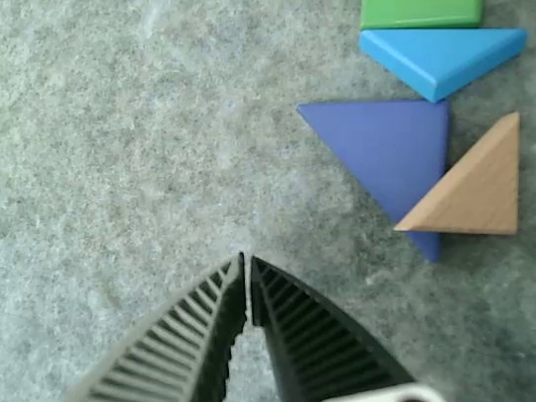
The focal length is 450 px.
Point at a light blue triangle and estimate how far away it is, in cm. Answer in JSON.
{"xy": [442, 54], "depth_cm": 12.1}
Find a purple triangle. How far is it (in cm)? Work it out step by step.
Pixel: (388, 151)
Edges: (346, 166), (420, 100)
Span in pixels = sqrt((420 - 346)^2 + (166 - 100)^2) = 99 px
Actual span ≈ 2.7 cm
Distance from the camera = focal length * actual span / span in pixels = 450 * 2.7 / 99 = 12.3 cm
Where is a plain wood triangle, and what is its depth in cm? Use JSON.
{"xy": [472, 193], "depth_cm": 11.4}
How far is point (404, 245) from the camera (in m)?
0.129
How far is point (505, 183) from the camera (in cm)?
11.6
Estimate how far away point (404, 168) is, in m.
0.125
